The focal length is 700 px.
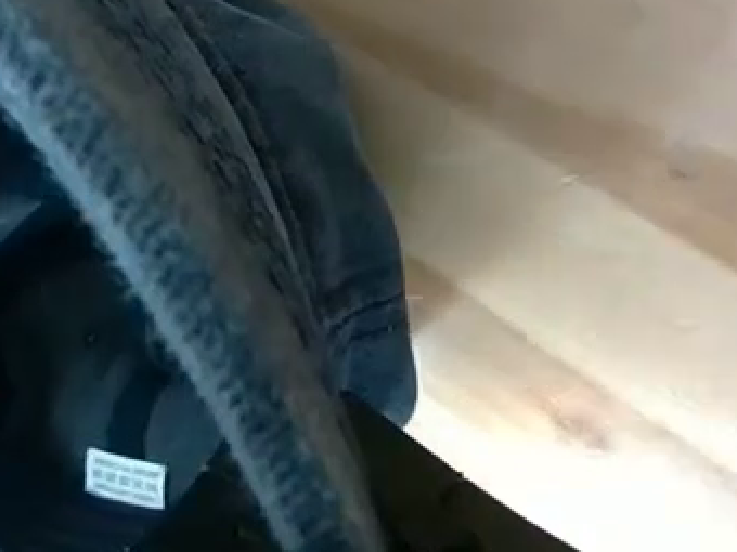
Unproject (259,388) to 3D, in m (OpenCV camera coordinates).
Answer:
(-0.010, 0.011, 0.065)

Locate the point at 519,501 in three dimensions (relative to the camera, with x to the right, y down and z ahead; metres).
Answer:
(0.044, 0.068, 0.219)

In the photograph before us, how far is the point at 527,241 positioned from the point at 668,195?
1.22 inches

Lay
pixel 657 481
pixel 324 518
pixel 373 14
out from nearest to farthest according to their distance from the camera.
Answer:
pixel 324 518
pixel 373 14
pixel 657 481

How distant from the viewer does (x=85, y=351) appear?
0.201 meters

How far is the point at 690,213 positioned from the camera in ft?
0.489

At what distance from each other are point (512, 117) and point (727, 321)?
0.062m

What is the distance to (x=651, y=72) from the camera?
138mm

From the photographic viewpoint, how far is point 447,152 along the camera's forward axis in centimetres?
16.5

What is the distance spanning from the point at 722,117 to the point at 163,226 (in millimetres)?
112

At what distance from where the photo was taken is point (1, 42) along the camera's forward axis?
60 millimetres

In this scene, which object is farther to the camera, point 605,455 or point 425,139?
point 605,455

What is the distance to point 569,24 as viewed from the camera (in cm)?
13.9

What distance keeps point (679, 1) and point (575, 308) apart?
0.070 m

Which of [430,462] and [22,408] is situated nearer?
[430,462]

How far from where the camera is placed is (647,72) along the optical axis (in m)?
0.138

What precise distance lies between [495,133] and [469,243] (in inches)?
1.18

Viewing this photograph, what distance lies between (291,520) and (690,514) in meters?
0.160

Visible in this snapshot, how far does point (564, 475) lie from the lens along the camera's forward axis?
204 mm

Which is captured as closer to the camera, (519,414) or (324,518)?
(324,518)

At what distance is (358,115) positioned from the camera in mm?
170

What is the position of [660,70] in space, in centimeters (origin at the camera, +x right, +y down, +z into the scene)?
(5.1, -3.7, 13.7)

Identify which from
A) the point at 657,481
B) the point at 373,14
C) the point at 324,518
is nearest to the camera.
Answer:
the point at 324,518
